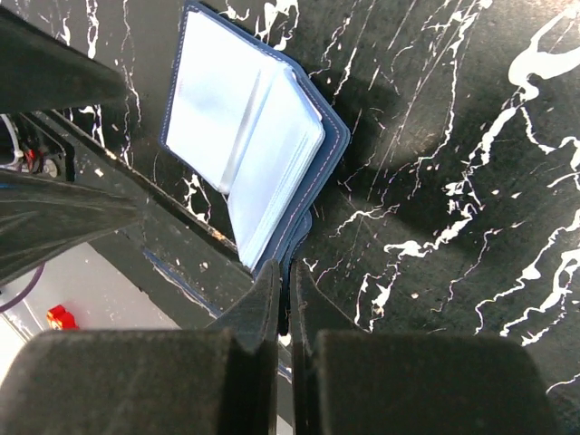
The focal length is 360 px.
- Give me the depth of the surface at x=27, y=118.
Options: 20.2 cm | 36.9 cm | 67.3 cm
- 36.9 cm
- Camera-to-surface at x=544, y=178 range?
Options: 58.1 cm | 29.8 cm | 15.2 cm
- 15.2 cm
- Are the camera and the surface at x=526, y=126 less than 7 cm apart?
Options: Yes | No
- No
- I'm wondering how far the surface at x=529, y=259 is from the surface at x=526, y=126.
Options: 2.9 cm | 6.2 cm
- 6.2 cm
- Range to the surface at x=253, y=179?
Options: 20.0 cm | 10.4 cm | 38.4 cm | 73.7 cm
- 20.0 cm
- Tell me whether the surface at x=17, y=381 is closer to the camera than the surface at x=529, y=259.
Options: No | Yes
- Yes
